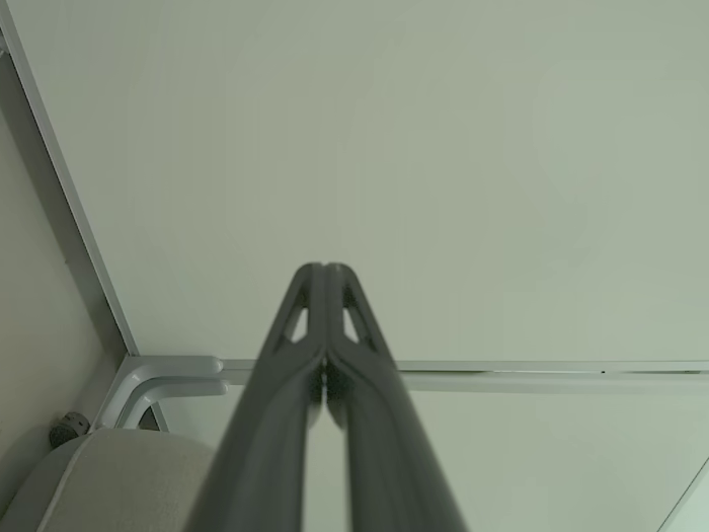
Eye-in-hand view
| the point at (556, 502) observed depth | 106.8 centimetres |
| d(the point at (555, 322), the point at (52, 29)) | 81.7 centimetres |
| additional distance the point at (454, 301) beyond the point at (280, 162) | 13.4 centimetres |
| the point at (555, 322) camera range | 80.8 centimetres |
| the point at (52, 29) depth (from camera) | 55.7 centimetres |
| viewer distance to the point at (499, 323) | 81.7 centimetres |
| the point at (148, 166) range from camera | 66.5 centimetres |
| true distance the point at (280, 162) to the point at (556, 502) | 91.0 centimetres |
